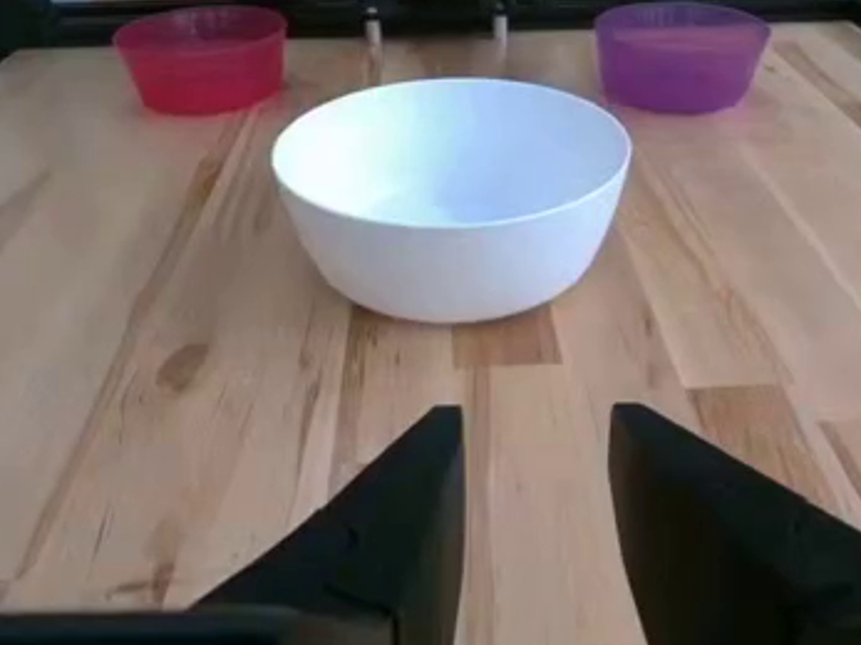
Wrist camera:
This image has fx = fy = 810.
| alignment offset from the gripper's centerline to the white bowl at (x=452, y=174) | left 21 mm and down 34 mm |
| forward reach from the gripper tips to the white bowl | 330 mm |
